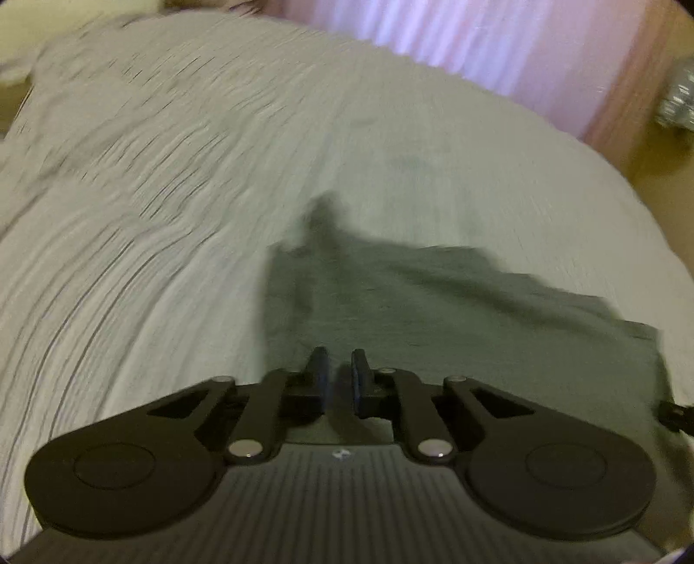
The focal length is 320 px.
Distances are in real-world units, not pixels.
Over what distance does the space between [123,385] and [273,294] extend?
94 millimetres

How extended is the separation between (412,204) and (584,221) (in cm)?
36.9

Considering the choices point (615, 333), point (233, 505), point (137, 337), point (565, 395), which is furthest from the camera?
point (615, 333)

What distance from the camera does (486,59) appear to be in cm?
99.7

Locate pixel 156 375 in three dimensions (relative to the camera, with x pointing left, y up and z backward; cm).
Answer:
(8.8, -4.2, -12.7)

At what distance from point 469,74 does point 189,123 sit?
1.25 metres

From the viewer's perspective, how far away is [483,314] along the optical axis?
20.8cm

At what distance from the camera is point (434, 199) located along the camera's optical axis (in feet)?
0.95

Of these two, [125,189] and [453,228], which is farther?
[453,228]

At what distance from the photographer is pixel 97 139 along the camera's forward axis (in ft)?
0.70

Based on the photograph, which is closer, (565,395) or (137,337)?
(137,337)

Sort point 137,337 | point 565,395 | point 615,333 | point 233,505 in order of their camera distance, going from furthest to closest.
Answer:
point 615,333 > point 565,395 > point 137,337 > point 233,505

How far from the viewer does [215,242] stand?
0.19 metres

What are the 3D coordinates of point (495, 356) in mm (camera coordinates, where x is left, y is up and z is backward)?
(-96, -47, -190)

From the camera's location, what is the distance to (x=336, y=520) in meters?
0.04

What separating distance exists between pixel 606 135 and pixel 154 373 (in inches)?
74.17

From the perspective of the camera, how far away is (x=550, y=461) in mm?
50

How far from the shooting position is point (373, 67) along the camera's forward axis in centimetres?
56.4

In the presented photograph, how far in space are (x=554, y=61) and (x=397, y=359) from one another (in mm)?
1535

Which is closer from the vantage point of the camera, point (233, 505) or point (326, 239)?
point (233, 505)

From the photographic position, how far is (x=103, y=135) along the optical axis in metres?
0.22

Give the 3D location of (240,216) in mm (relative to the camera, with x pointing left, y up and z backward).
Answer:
(71, 45, -205)

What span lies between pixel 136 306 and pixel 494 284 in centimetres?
23.3
